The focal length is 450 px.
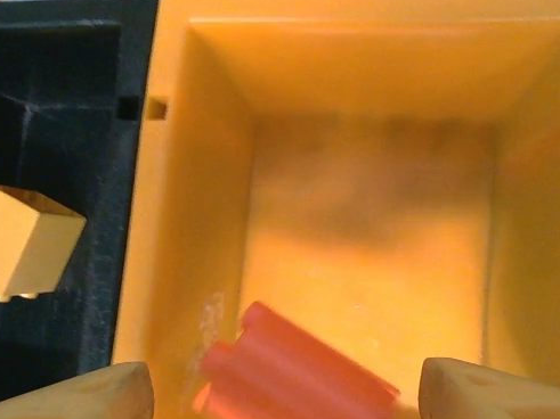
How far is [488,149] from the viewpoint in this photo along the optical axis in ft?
0.570

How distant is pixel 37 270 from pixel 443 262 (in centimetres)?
17.1

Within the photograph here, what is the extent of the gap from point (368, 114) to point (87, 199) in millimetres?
135

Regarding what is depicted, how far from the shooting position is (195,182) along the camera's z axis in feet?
0.452

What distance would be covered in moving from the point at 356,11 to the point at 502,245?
9.7 cm

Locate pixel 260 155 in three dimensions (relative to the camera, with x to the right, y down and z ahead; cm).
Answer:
(-0.8, -2.4, 19.4)

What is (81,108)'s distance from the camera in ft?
0.704

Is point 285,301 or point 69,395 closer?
point 69,395

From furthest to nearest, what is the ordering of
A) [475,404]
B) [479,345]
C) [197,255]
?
[479,345]
[197,255]
[475,404]

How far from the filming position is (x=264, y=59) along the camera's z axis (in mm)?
139

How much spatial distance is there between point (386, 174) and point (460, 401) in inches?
4.69

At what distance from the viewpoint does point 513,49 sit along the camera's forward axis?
0.116 metres

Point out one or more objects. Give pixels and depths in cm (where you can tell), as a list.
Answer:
- yellow-orange bin (368, 5): 11.4 cm
- red-orange brick (299, 396)
- black bin (49, 75): 17.4 cm

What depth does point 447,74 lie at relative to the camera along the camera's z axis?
0.442 feet

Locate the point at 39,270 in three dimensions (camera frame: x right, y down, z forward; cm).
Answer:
(-10.6, 2.7, 19.4)

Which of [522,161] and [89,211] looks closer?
[522,161]

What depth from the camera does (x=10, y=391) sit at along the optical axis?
209 millimetres

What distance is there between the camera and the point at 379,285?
0.180 metres
